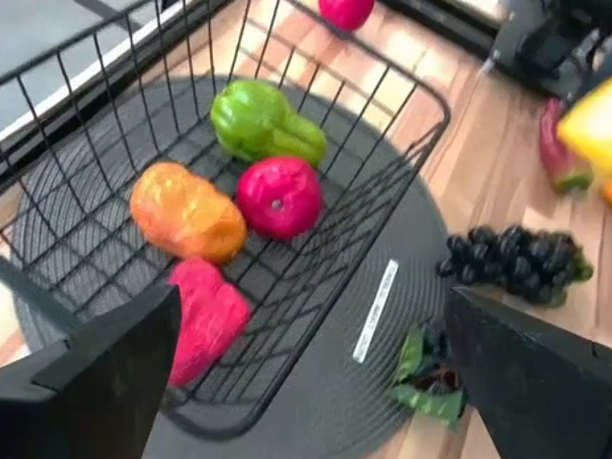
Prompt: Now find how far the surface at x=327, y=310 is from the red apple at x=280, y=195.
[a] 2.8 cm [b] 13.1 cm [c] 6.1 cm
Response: b

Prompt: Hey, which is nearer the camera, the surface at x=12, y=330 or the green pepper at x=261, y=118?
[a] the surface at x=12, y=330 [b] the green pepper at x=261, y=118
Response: a

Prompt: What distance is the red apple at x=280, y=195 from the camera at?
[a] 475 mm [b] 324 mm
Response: b

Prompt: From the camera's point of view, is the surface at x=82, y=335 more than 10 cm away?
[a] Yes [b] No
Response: b

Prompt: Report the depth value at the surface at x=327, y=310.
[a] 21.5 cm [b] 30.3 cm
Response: a

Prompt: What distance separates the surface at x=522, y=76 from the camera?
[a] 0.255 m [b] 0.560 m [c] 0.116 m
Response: b

